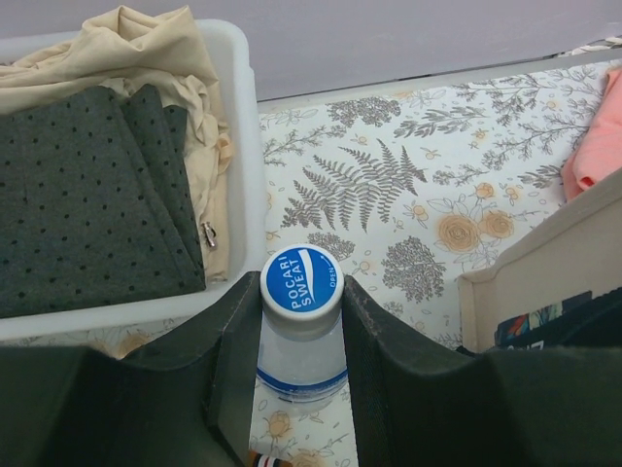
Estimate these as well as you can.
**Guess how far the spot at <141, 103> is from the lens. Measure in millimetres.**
Around 339 mm

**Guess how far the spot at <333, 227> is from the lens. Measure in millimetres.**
Around 376 mm

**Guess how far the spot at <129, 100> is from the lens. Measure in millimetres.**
Around 348 mm

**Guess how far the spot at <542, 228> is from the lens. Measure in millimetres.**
Around 241 mm

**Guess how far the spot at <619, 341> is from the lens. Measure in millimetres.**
Around 137 mm

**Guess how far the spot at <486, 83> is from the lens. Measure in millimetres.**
Around 441 mm

